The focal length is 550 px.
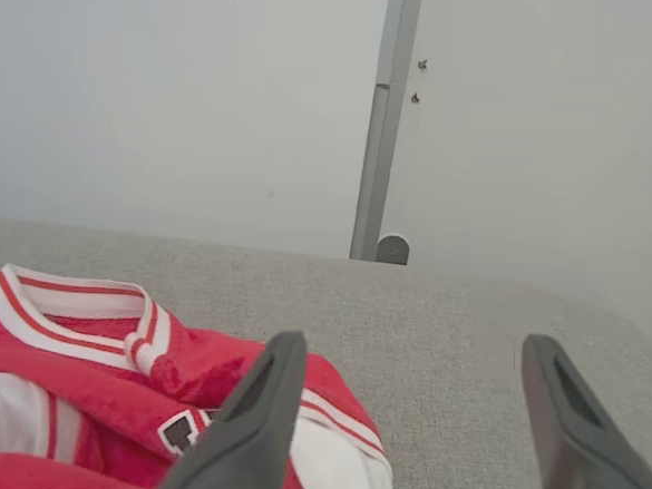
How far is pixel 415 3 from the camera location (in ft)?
1.975

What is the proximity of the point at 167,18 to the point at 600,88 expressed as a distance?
1.576ft

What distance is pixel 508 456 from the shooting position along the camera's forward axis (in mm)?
263

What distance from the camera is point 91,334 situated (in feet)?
0.927

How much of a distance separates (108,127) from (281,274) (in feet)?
1.076

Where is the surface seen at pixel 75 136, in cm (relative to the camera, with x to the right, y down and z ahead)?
(-26.1, -11.2, 63.5)

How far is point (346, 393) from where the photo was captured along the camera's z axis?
0.246 meters

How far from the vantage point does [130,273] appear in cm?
37.3

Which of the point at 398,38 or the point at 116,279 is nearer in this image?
the point at 116,279

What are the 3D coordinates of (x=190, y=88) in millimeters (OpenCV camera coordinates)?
(-135, -158, 602)

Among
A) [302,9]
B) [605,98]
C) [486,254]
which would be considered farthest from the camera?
[486,254]

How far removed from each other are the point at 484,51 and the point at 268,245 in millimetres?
338

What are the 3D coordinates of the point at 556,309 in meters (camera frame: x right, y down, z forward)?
(0.185, 0.051, 0.418)

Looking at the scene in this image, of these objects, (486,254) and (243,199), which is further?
(486,254)

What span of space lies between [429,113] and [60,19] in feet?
1.269

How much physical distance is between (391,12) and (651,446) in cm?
46.1

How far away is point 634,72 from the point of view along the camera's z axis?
24.57 inches

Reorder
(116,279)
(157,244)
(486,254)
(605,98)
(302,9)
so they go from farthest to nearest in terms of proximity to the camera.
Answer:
(486,254), (605,98), (302,9), (157,244), (116,279)

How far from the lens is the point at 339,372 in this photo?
0.302 meters

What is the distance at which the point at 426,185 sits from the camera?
70.6 cm

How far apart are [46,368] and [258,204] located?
451 mm

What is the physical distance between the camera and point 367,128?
610 millimetres
